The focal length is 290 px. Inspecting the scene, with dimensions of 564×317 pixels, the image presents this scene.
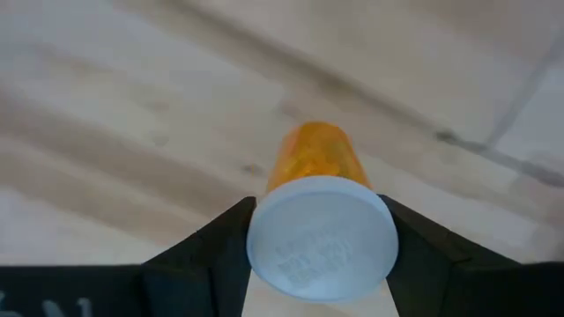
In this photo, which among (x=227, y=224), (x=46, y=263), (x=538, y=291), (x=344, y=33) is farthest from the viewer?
(x=46, y=263)

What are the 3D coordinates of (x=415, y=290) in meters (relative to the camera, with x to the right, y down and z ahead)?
(0.034, 0.034, 0.074)

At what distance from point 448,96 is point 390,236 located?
19.7 centimetres

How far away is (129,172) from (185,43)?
11.5 cm

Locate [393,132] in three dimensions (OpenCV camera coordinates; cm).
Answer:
(9.1, -2.3, 23.8)

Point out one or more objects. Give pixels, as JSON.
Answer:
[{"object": "orange bottle", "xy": [316, 158]}]

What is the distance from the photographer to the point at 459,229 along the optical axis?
264mm

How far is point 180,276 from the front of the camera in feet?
0.15

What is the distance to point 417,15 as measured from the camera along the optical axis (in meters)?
0.21

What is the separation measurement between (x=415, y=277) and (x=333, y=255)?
0.02m

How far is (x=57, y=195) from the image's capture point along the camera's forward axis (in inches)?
9.45

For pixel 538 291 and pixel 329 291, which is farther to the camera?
pixel 329 291

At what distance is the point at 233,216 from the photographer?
8.5 cm

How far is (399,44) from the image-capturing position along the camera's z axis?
8.65 inches

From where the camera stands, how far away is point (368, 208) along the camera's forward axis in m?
0.08

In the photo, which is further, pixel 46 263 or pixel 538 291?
pixel 46 263

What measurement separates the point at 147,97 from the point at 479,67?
26.6 cm

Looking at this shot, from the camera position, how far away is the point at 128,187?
9.48 inches
